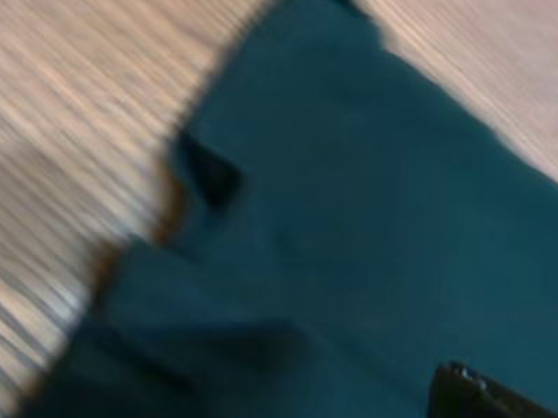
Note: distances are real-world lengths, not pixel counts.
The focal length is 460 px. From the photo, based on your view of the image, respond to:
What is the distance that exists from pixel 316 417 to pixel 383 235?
78 mm

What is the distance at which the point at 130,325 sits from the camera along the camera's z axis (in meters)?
0.15

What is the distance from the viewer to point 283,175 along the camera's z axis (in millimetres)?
185

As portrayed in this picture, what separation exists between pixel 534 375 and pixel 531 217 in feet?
0.24

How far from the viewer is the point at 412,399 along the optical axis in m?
0.19

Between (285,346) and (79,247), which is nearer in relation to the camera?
(79,247)

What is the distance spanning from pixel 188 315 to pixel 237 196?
48mm

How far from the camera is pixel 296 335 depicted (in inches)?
6.81

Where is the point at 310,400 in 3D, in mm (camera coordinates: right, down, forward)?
(11, 71, 170)

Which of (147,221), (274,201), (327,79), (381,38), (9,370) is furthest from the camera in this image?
(381,38)

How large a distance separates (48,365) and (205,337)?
0.05m

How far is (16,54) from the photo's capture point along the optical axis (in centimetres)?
15.1

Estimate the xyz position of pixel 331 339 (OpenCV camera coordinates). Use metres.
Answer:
(0.020, 0.050, 0.179)

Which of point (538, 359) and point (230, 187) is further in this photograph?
point (538, 359)

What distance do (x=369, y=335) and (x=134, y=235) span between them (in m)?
0.10

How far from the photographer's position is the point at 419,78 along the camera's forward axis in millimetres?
229

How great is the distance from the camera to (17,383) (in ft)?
0.43

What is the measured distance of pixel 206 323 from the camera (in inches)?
6.27

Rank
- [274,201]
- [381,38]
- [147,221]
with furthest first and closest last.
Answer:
1. [381,38]
2. [274,201]
3. [147,221]

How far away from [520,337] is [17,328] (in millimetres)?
210

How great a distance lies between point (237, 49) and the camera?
0.19m

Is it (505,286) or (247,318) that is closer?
(247,318)

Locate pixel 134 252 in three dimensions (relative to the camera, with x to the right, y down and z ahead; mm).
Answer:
(-50, 15, 154)
